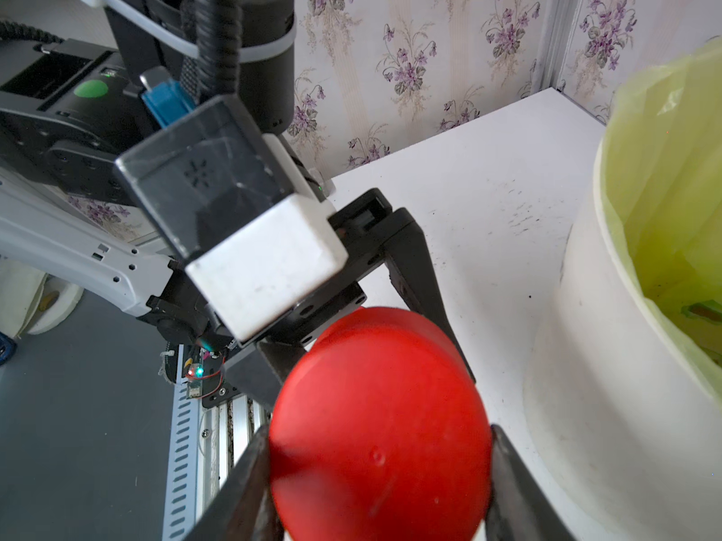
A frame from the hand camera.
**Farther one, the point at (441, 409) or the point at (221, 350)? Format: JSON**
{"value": "point at (221, 350)"}

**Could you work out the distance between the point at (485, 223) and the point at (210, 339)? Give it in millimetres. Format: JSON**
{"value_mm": 454}

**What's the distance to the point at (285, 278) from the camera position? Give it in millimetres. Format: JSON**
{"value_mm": 74}

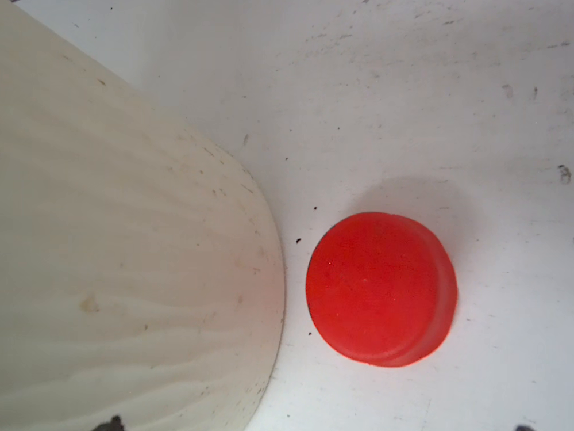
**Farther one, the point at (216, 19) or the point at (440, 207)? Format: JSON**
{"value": "point at (216, 19)"}

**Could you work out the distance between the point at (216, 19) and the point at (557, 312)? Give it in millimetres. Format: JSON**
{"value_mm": 287}

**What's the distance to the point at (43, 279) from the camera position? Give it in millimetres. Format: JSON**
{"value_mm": 107}

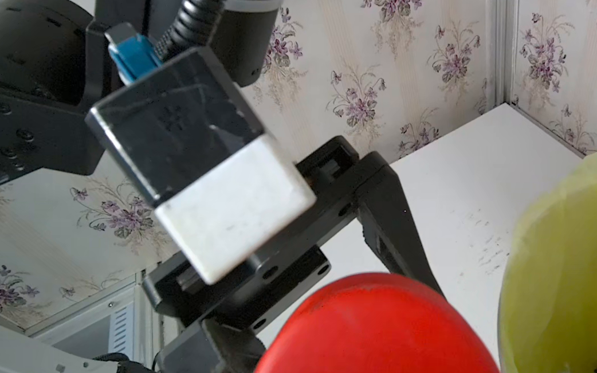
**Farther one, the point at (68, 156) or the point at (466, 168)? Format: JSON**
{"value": "point at (466, 168)"}

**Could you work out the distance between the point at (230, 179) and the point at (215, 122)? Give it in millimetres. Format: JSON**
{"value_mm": 13}

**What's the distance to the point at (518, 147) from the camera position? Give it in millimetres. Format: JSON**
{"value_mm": 671}

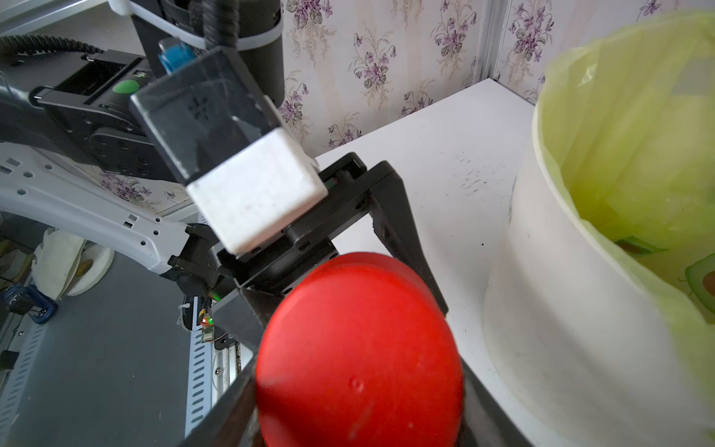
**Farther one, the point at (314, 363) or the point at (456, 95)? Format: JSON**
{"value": "point at (456, 95)"}

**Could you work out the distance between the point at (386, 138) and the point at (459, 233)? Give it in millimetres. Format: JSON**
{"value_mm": 311}

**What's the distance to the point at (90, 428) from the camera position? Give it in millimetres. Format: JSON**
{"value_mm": 399}

